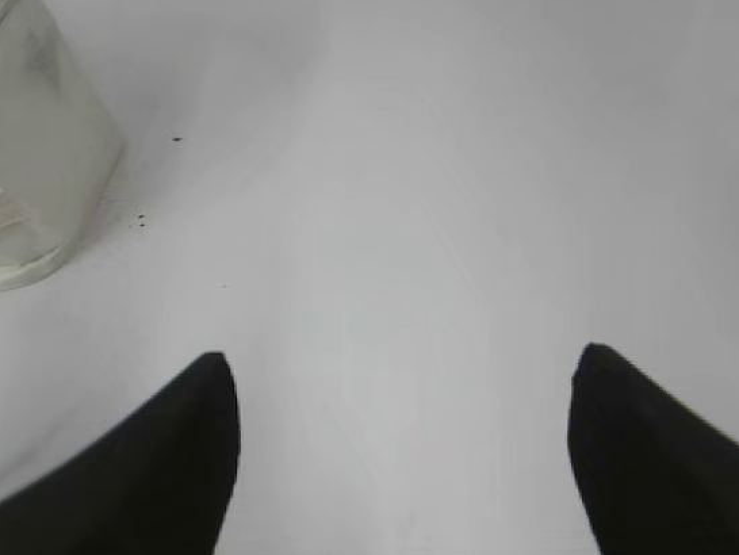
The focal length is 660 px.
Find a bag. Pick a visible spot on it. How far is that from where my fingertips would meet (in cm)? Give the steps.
Where the fingertips would meet: pixel (406, 404), depth ≈ 12.1 cm
Bag: pixel (26, 142), depth ≈ 34.1 cm
Forward = object depth - fingertip depth = 34.1 - 12.1 = 22.0 cm
Right of the fingertips ≈ -19.5 cm
Down from the fingertips ≈ -8.8 cm
Total distance = sqrt(forward^2 + right^2 + down^2) = sqrt(22.0^2 + (-19.5)^2 + (-8.8)^2) = 30.7 cm
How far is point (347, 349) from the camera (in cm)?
36.0
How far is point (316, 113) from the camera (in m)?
0.451
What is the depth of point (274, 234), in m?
0.401
